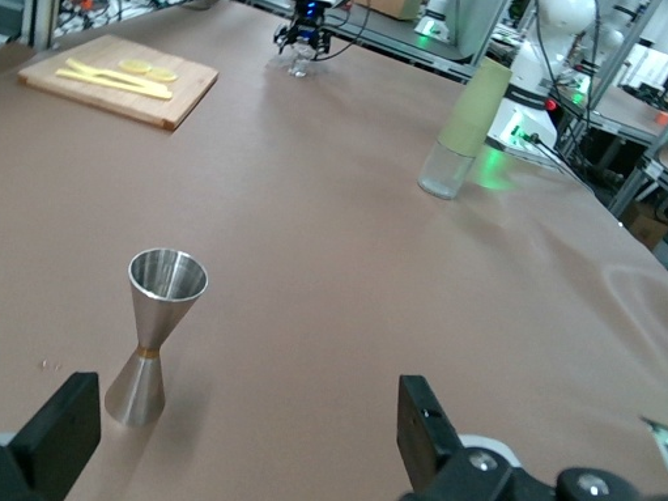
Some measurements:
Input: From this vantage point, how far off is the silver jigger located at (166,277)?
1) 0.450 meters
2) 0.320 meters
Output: 2
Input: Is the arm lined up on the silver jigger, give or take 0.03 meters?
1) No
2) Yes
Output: 1
